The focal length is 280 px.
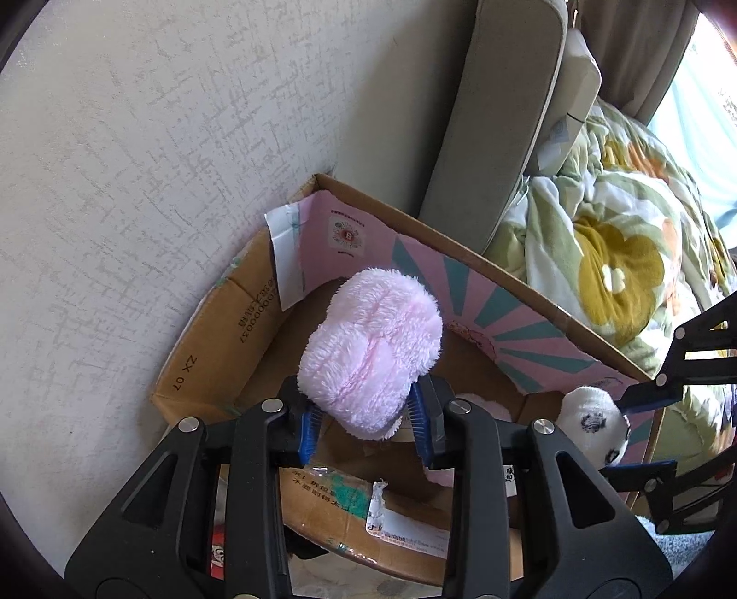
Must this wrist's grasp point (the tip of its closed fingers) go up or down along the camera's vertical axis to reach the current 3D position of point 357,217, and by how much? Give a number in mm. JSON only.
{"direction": "up", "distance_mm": 79}

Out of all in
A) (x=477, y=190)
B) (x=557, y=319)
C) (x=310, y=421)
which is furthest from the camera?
(x=477, y=190)

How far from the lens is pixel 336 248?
0.664ft

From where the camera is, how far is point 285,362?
226mm

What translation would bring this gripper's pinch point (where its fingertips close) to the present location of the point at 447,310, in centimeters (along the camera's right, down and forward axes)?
(5.6, -2.1, 6.4)

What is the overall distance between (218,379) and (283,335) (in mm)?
71

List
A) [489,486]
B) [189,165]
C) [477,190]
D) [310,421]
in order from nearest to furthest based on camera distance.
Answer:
1. [489,486]
2. [310,421]
3. [189,165]
4. [477,190]

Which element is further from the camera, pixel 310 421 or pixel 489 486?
pixel 310 421

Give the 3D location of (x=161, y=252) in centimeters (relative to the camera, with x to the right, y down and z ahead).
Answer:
(-10.7, -2.0, 11.9)

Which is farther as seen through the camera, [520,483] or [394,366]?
[394,366]

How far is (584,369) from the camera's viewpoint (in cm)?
14.3

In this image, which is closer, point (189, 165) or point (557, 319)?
point (189, 165)

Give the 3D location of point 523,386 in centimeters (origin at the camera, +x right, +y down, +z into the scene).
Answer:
(12.9, 8.0, 20.0)

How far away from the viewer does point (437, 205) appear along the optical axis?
1.309ft

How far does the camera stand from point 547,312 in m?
0.136

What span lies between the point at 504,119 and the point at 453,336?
239 millimetres

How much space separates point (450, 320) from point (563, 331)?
0.085 metres

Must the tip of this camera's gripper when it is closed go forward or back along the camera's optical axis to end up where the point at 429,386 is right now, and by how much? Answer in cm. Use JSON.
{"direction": "back", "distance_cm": 3.5}

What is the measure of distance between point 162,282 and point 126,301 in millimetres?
25

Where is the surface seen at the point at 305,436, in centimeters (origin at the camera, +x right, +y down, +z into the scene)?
(-1.8, 4.3, 7.5)

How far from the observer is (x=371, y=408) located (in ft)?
0.305

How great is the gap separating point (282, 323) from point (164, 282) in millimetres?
120

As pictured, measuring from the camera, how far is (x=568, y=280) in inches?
15.18

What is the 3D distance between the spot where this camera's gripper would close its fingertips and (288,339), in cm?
12.4

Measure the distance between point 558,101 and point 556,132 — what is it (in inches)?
2.55

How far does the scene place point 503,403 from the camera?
20.2cm

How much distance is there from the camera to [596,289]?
407mm
